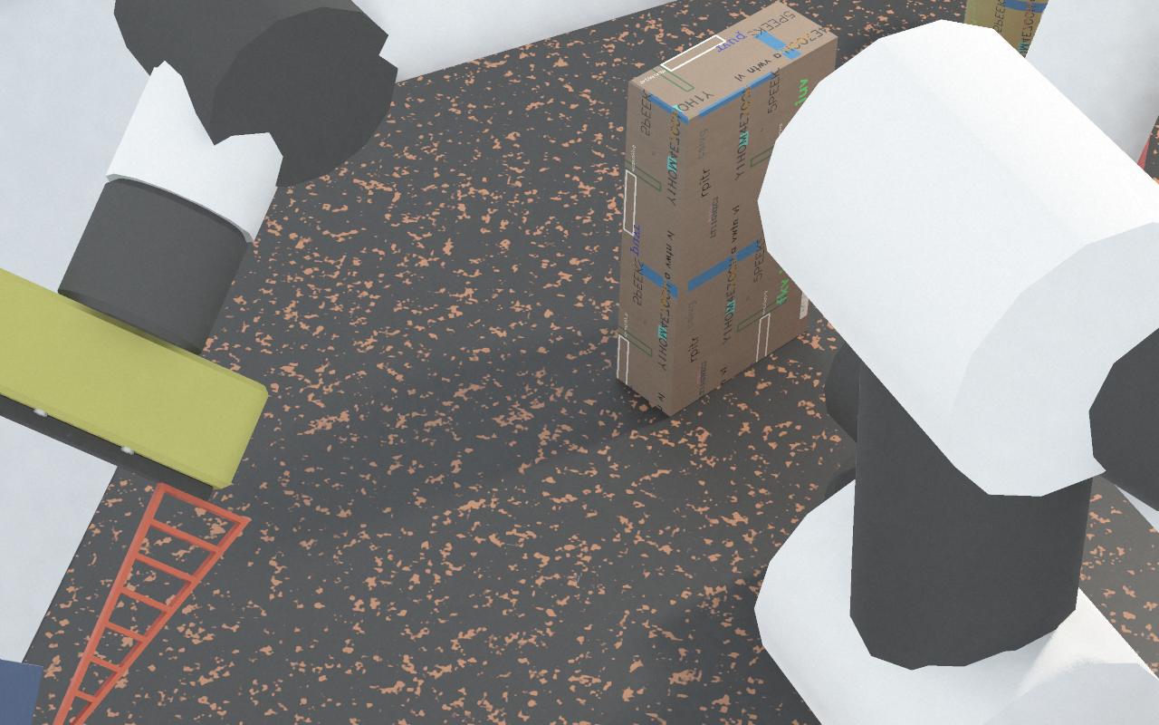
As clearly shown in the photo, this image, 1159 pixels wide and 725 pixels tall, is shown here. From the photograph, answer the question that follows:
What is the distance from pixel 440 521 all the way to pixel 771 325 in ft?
0.659

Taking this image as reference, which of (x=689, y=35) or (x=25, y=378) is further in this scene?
(x=689, y=35)

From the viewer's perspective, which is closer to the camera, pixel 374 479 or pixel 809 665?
pixel 809 665

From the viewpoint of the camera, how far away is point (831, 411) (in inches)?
48.42

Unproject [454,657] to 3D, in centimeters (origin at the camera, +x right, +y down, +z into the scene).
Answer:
(-5.6, 13.1, 122.2)

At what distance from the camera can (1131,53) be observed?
108.4cm

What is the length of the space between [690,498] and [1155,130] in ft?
1.307

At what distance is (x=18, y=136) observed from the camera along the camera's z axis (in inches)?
113.07

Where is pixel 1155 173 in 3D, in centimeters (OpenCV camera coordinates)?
(31.4, -10.3, 149.5)

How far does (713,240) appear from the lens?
128.6 cm

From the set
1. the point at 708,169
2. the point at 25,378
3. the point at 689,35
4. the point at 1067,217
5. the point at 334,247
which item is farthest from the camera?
the point at 689,35

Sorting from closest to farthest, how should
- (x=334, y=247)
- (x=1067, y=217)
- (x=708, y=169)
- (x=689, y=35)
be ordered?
1. (x=1067, y=217)
2. (x=708, y=169)
3. (x=334, y=247)
4. (x=689, y=35)

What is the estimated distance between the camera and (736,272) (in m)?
1.315

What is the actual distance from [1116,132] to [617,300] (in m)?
0.365

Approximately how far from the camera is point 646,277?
130.1cm

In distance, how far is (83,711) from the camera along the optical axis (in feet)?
3.283

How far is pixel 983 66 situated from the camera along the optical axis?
88.2 cm

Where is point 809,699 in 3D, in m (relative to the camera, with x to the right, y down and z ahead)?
(0.087, 0.128, 1.043)

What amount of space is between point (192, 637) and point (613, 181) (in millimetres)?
385

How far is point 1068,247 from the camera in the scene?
0.818m

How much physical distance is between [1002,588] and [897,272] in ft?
0.493

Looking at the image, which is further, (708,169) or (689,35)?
(689,35)

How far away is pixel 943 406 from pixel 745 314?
50.4 centimetres
